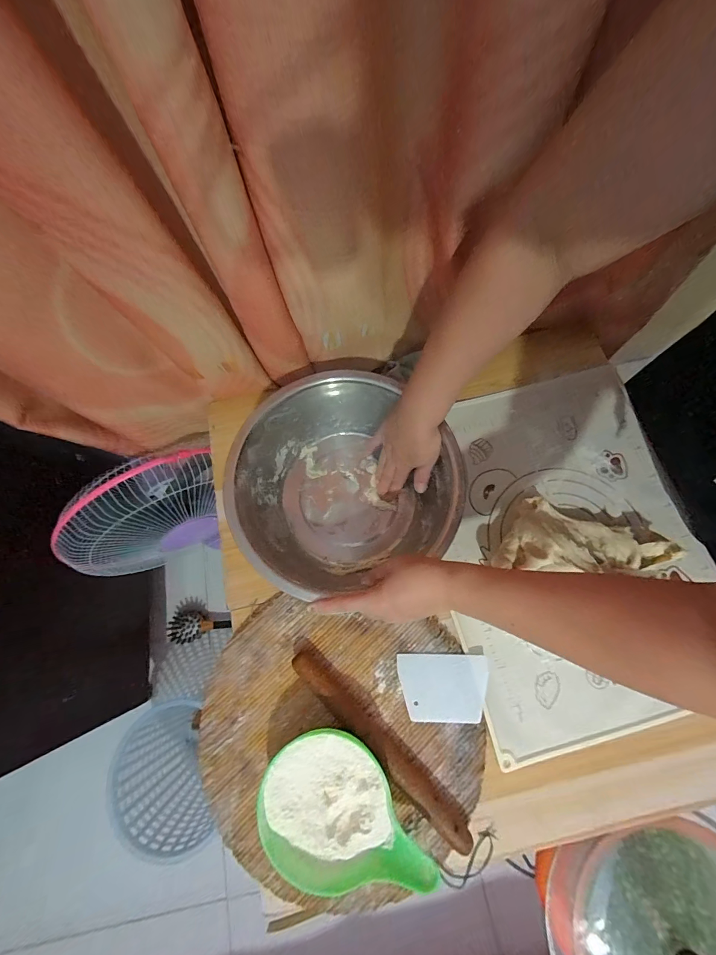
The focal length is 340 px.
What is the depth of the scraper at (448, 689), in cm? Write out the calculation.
Edges: (398, 680), (488, 680)
True size ≈ 11.8 cm
Size in pixels = 488 − 398 = 90 px
Depth = focal length × true size ÷ size in pixels = 340 × 11.8 ÷ 90 = 44.6 cm
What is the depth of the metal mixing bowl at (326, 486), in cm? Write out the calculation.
Edges: (222, 486), (466, 486)
True size ≈ 34.5 cm
Size in pixels = 466 − 222 = 244 px
Depth = focal length × true size ÷ size in pixels = 340 × 34.5 ÷ 244 = 48.1 cm
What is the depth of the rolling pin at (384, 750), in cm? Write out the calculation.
Edges: (295, 649), (473, 846)
True size ≈ 33.0 cm
Size in pixels = √((473 − 295)² + (846 − 649)²) = 266 px
Depth = focal length × true size ÷ size in pixels = 340 × 33.0 ÷ 266 = 42.2 cm
